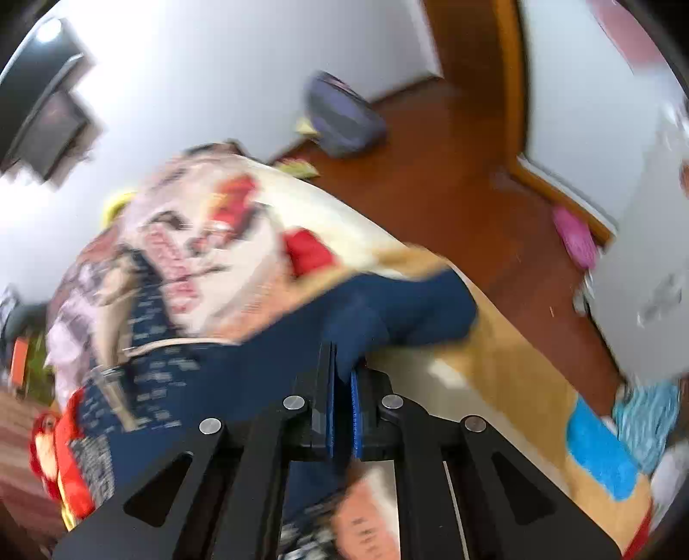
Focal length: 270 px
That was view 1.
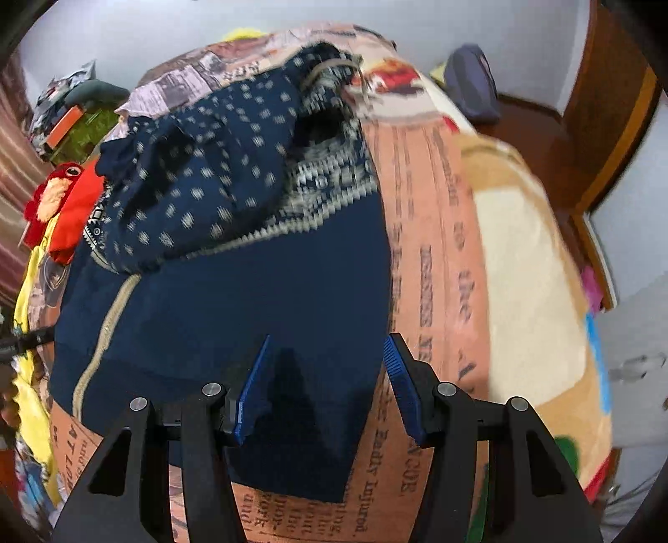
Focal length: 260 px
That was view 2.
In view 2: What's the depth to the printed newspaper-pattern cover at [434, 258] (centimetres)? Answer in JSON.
{"estimate_cm": 18.0}

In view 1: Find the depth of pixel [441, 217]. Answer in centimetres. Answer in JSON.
{"estimate_cm": 85.6}

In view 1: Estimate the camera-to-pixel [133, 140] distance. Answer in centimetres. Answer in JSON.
{"estimate_cm": 85.2}

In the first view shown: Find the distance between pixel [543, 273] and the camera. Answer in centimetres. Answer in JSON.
{"estimate_cm": 63.4}

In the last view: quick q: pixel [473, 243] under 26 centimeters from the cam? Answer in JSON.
{"estimate": true}

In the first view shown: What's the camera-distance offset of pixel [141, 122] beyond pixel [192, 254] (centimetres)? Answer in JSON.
{"estimate_cm": 40.6}

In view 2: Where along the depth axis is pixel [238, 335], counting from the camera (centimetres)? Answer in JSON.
{"estimate_cm": 14.9}

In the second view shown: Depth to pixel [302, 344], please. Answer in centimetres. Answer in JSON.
{"estimate_cm": 14.6}

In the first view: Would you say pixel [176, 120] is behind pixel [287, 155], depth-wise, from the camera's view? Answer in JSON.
{"estimate": false}

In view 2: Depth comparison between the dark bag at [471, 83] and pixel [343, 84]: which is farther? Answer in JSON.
{"estimate": "dark bag at [471, 83]"}

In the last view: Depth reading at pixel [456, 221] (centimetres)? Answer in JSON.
{"estimate_cm": 18.9}

